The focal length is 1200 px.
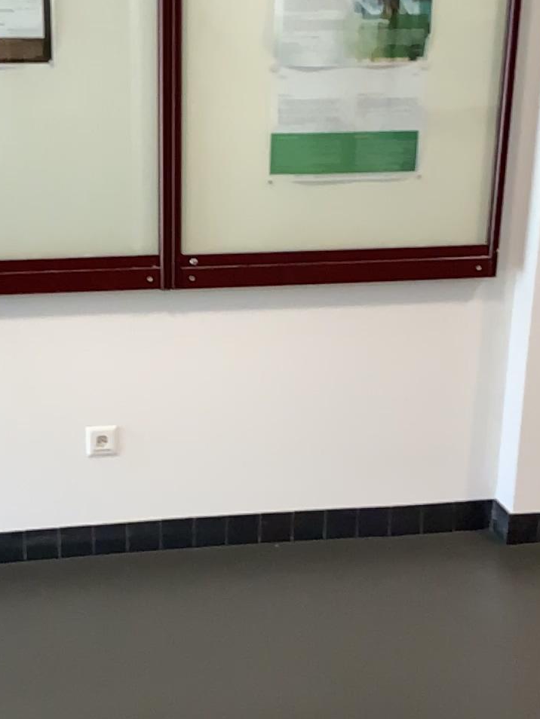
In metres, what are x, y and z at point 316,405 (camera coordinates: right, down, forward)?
(0.13, 0.13, 3.45)

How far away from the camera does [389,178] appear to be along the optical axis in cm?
328

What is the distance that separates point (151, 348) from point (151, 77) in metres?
0.73

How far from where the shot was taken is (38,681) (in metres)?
2.80

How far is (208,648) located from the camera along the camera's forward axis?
297 centimetres

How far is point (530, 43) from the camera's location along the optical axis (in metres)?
3.24

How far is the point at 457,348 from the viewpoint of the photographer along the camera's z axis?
350 centimetres

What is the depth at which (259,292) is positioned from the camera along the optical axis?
3291 millimetres

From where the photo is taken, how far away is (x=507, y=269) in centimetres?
341

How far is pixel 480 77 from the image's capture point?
10.7ft

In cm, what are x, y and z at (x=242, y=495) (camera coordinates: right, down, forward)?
(-8, 39, 349)

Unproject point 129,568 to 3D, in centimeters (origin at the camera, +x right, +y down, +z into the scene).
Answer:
(-40, 59, 337)

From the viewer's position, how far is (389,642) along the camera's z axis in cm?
303
